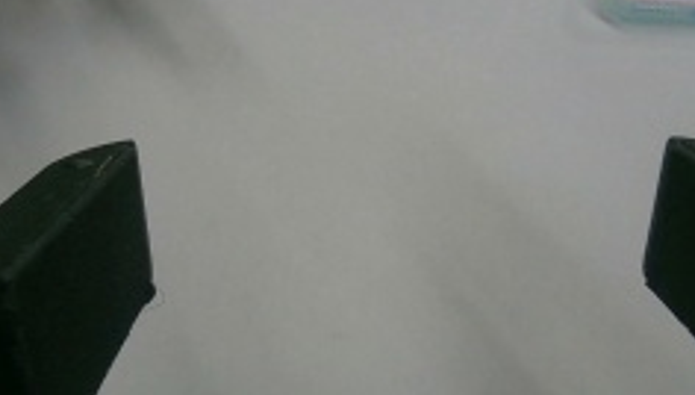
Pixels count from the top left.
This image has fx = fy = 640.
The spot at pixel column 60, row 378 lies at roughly 7 centimeters from the camera.
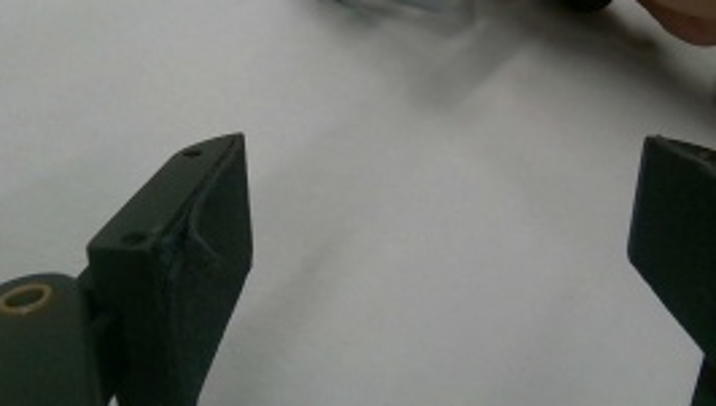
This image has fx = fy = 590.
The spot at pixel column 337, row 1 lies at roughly 22 centimeters from the camera.
